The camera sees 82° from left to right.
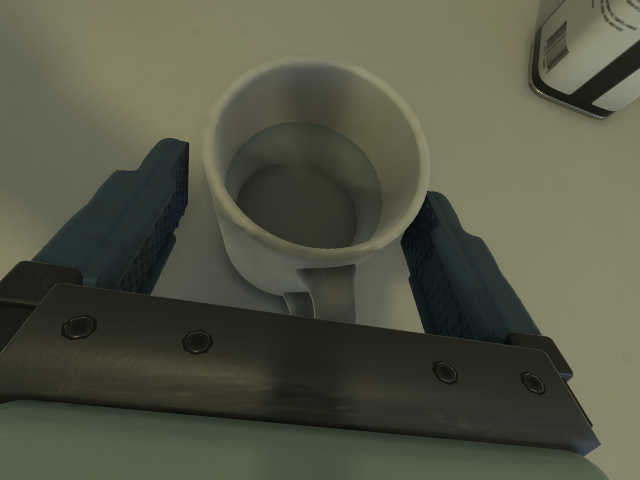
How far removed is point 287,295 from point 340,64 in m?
0.107

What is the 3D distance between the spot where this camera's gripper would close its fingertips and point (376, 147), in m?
0.040

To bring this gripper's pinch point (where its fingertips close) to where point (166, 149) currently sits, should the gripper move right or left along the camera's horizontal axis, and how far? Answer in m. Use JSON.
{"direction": "left", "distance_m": 0.047}

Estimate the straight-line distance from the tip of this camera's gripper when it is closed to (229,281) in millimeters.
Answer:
77

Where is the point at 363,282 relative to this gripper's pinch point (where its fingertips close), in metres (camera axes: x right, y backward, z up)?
(0.032, -0.064, -0.043)

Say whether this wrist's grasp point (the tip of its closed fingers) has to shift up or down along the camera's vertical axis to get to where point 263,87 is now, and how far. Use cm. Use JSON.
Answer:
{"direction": "up", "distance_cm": 4.0}

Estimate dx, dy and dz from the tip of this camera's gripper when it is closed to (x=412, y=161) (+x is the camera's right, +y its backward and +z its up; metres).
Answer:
(0.041, 0.012, 0.012)

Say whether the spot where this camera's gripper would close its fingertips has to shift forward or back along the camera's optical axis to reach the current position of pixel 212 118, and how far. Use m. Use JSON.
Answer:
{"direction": "back", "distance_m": 0.031}

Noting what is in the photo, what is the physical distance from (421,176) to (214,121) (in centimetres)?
7.3

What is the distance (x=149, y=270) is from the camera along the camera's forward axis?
0.369 feet

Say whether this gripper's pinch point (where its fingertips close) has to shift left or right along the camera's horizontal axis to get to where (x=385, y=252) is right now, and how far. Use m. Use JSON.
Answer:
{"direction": "right", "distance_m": 0.046}

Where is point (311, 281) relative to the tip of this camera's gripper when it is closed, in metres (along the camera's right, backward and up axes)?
(0.003, 0.027, -0.032)

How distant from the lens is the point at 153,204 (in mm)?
103

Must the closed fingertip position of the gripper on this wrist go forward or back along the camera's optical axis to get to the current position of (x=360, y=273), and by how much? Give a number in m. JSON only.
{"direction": "forward", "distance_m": 0.065}

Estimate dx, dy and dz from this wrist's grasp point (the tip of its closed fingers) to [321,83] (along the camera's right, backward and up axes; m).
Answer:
(0.007, 0.004, 0.045)

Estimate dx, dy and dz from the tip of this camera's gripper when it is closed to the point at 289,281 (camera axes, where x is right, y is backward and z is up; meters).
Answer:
(-0.007, -0.003, -0.035)

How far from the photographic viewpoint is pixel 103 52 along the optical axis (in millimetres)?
227

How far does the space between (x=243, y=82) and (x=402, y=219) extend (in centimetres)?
7.3

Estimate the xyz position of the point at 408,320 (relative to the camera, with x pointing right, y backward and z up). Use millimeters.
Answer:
(51, -214, -47)

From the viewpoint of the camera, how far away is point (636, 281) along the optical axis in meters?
0.254
